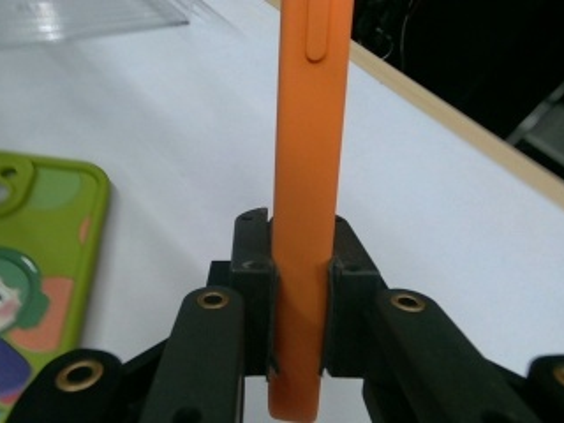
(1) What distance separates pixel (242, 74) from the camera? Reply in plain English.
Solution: 308 millimeters, roughly.
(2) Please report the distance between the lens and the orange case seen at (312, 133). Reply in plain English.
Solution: 71 millimeters.
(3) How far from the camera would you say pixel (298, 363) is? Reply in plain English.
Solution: About 83 millimeters.
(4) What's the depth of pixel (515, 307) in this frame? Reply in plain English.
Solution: Depth: 234 millimeters.
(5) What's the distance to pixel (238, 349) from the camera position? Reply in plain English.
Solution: About 56 millimeters from the camera.
